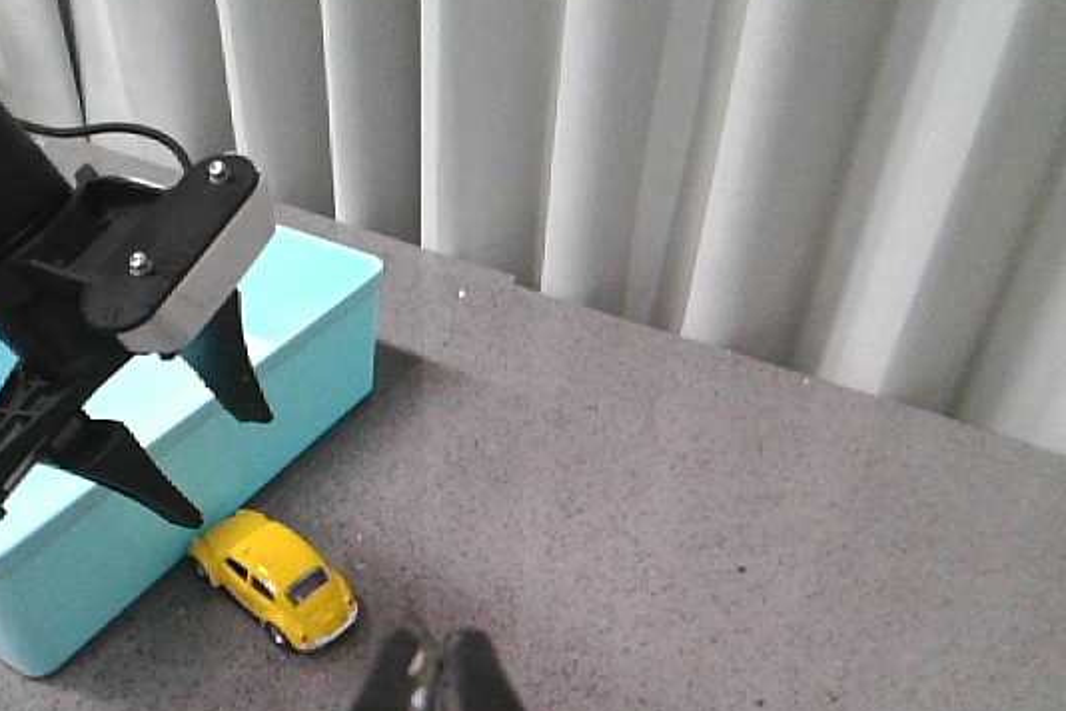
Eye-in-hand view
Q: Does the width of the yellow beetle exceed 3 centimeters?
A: Yes
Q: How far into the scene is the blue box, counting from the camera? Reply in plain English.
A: The blue box sits about 46.3 centimeters away.
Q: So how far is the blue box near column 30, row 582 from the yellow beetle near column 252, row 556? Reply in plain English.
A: Straight line: 11.1 centimeters.
